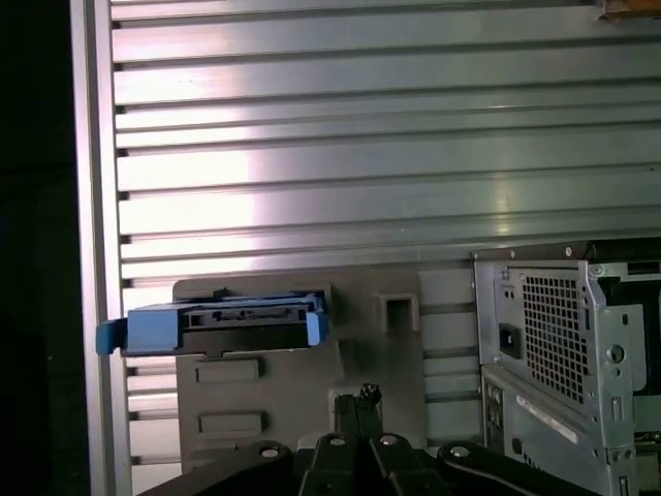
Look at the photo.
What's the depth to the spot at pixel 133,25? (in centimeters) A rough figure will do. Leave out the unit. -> 37
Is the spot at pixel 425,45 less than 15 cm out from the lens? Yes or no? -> No
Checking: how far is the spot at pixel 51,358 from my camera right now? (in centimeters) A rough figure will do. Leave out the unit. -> 114
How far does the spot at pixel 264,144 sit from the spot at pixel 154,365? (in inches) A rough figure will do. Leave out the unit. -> 9
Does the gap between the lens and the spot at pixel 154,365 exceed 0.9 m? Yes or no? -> No
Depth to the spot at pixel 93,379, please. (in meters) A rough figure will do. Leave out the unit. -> 0.36
